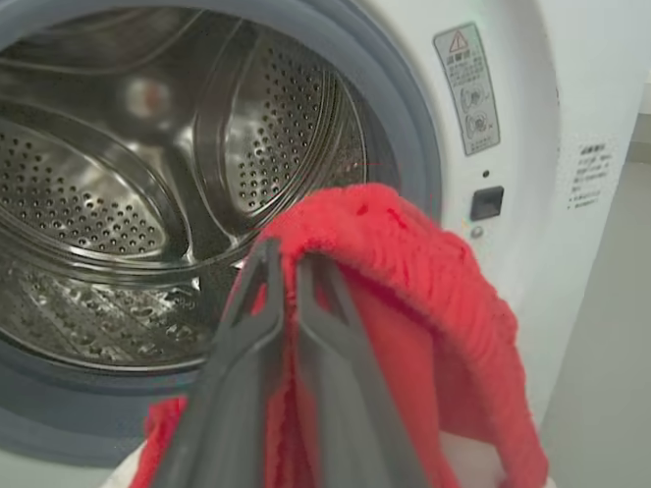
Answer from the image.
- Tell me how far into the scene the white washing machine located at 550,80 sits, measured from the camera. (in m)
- That's 0.281 m.
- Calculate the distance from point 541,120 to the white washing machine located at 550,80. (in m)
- They're about 0.028 m apart.
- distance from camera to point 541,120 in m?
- It's 0.301 m away.
